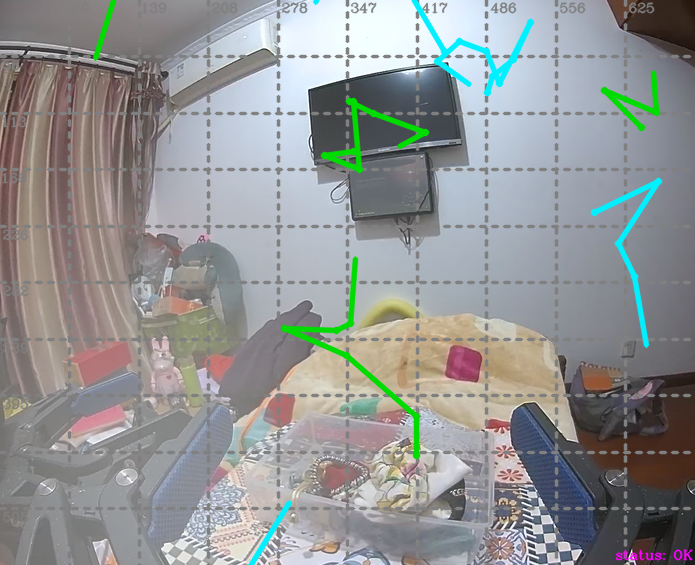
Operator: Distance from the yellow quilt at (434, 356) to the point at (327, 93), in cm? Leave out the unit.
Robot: 139.2
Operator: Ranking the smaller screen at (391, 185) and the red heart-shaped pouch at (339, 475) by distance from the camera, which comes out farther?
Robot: smaller screen
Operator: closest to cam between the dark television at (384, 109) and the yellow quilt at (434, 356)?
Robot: yellow quilt
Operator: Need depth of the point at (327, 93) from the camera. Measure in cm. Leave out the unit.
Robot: 149.8
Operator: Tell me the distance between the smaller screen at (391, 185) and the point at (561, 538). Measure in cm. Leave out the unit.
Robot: 144.5
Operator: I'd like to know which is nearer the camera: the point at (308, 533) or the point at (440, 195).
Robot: point at (308, 533)
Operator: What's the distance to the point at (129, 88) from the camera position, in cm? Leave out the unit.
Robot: 170.3
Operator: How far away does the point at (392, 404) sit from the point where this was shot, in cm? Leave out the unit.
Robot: 62.4
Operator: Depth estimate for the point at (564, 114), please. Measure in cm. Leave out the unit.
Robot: 118.7
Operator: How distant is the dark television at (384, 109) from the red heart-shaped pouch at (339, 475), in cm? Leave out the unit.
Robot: 151.6
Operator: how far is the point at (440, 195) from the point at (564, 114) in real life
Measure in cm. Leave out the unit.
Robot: 76.0
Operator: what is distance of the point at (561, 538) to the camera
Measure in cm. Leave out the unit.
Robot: 22.1
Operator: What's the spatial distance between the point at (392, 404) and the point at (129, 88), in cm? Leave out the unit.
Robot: 258.2
